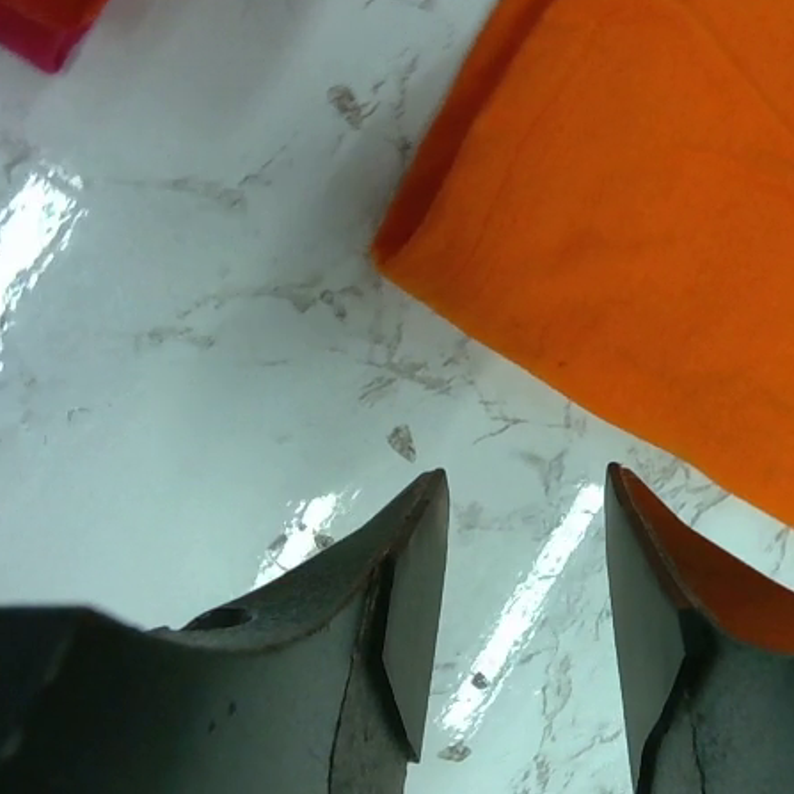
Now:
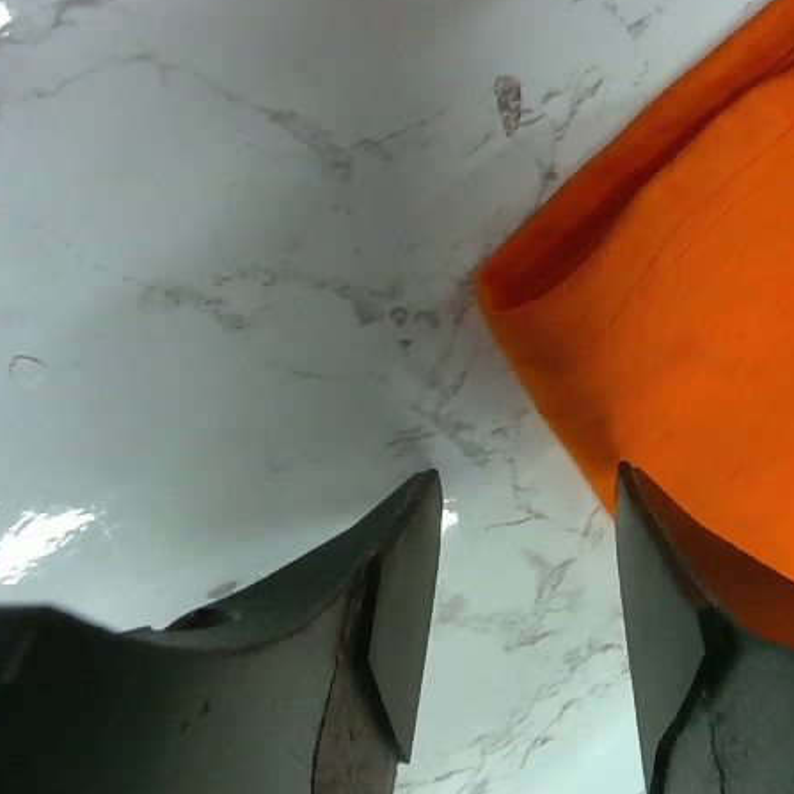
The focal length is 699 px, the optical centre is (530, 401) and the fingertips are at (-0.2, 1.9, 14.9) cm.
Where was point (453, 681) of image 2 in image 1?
[499, 576]
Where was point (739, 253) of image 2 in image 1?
[600, 144]
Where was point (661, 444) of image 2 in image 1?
[590, 330]
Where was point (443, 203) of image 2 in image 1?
[325, 200]
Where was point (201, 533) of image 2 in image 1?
[244, 500]
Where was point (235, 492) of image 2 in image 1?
[256, 465]
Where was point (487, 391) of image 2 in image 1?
[425, 333]
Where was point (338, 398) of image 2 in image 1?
[306, 374]
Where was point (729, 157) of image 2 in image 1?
[545, 72]
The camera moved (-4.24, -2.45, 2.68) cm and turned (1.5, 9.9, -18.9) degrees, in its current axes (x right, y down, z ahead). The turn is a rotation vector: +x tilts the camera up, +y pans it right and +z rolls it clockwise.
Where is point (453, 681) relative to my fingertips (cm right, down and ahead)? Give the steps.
Same point in image 1: (499, 576)
Lens distortion: small
Without the rotation = (499, 576) rotated by (-1.5, -9.9, 18.9) degrees = (316, 560)
Shift in x = 316 - 453 = -137 px
Pixels from centre = 316 - 530 = -214 px
Depth = (focal length * move right - pixels from centre * move ahead) / shift = (699 * (-4.24) - (-214) * 2.68) / (-137) = (-2963.76 - (-573.52)) / (-137) = -2390.24 / (-137) = 17.4 cm
Right of the camera = (x - centre x) * depth / focal length = (453 - 530) * 17.4 / 699 = -1.9 cm
Down from the camera = (y - centre y) * depth / focal length = (681 - 401) * 17.4 / 699 = 7.0 cm
From the fingertips = (right, down, depth) - fingertips = (-1.9, 7.0, 17.4) - (-0.2, 1.9, 14.9) = (-1.7, 5.1, 2.5) cm
Between the fingers? no
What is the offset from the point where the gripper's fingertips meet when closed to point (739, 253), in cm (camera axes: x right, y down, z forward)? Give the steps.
Same point in image 1: (600, 144)
Lens distortion: small
Without the rotation = (600, 144) rotated by (-1.5, -9.9, 18.9) degrees = (556, 183)
Shift in x = 556 - 739 = -183 px
Pixels from centre = 556 - 530 = 26 px
Depth = (focal length * move right - pixels from centre * move ahead) / shift = (699 * (-4.24) - 26 * 2.68) / (-183) = (-2963.76 - 69.68) / (-183) = -3033.44 / (-183) = 16.6 cm
Right of the camera = (x - centre x) * depth / focal length = (739 - 530) * 16.6 / 699 = 5.0 cm
Down from the camera = (y - centre y) * depth / focal length = (253 - 401) * 16.6 / 699 = -3.5 cm
From the fingertips = (right, down, depth) - fingertips = (5.0, -3.5, 16.6) - (-0.2, 1.9, 14.9) = (5.2, -5.4, 1.7) cm
Between the fingers? no
